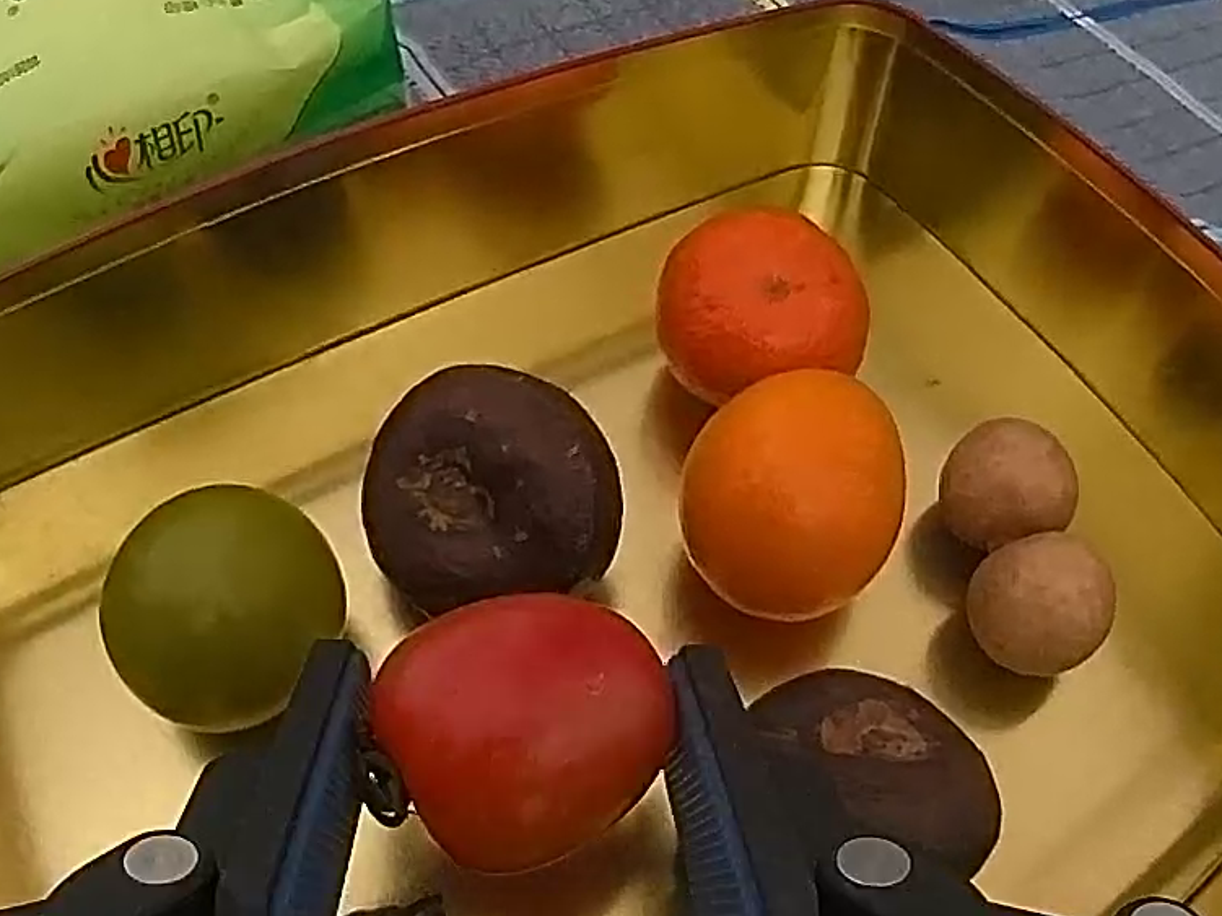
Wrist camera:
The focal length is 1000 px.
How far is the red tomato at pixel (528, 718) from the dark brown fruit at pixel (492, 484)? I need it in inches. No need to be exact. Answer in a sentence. The red tomato at pixel (528, 718) and the dark brown fruit at pixel (492, 484) are 2 in apart.
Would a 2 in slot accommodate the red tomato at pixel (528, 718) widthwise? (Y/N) Y.
